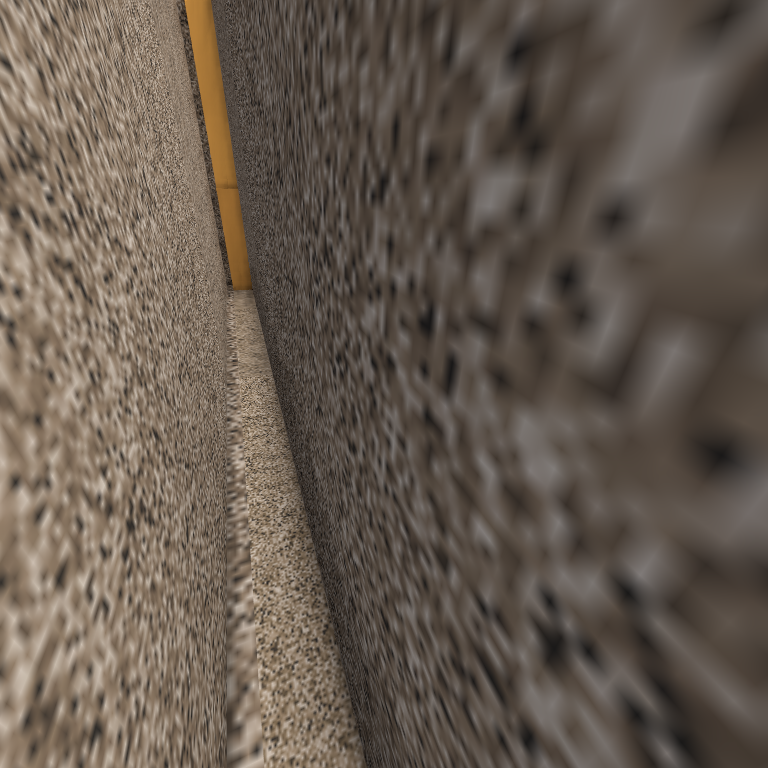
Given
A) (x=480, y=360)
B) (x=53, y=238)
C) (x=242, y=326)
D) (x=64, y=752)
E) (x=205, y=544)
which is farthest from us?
(x=242, y=326)

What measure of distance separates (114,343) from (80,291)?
2.55 inches

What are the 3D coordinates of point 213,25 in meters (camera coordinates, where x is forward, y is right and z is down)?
(2.025, -1.003, -2.109)

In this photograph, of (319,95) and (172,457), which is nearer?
(319,95)

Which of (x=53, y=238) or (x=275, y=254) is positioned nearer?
(x=53, y=238)

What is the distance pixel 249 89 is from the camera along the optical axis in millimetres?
671

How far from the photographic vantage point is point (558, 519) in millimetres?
90

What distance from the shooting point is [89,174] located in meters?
0.333

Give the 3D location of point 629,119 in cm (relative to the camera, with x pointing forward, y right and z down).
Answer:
(6.1, 4.3, -4.7)

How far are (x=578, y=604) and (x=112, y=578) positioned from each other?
0.317 metres

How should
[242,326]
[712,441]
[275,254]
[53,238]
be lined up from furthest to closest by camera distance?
[242,326] → [275,254] → [53,238] → [712,441]

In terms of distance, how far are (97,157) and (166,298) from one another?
24.5 centimetres

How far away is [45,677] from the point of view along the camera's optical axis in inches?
6.90

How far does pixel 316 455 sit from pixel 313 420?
0.206 ft

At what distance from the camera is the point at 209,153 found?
2404mm

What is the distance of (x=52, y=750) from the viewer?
0.172 meters

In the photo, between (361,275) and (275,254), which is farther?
(275,254)

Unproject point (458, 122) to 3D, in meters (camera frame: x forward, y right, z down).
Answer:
(0.104, 0.023, -0.079)

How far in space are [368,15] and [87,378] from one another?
29.6 centimetres

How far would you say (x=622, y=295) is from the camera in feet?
0.218

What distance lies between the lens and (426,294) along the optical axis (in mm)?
138

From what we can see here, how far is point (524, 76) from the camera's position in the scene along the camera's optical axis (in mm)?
80

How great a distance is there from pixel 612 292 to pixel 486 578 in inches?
4.23
